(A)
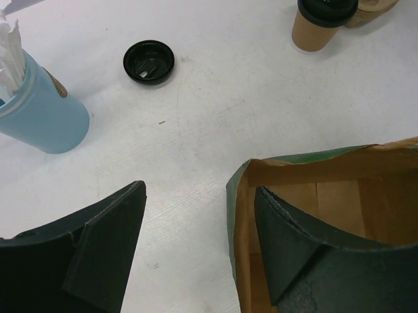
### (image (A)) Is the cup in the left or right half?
left

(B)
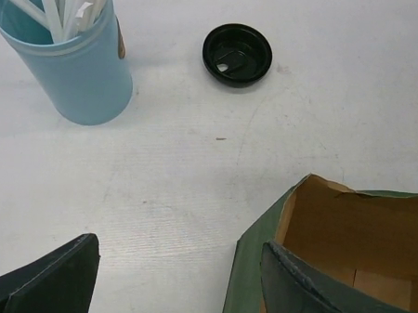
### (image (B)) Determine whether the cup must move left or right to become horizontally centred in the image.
right

